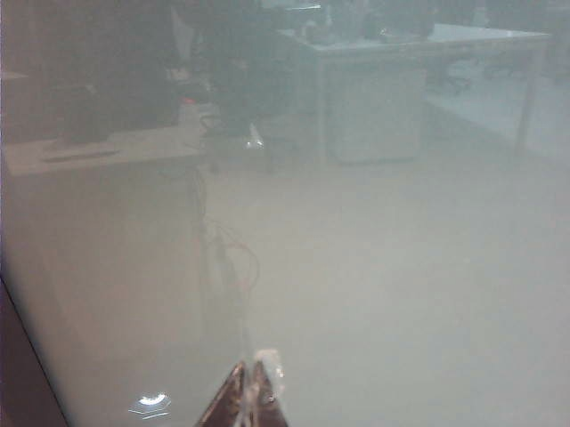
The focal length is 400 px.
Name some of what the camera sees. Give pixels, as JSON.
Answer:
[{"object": "pale glass", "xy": [401, 294]}, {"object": "looping cable", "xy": [257, 264]}]

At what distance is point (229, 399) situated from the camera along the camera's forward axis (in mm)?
82
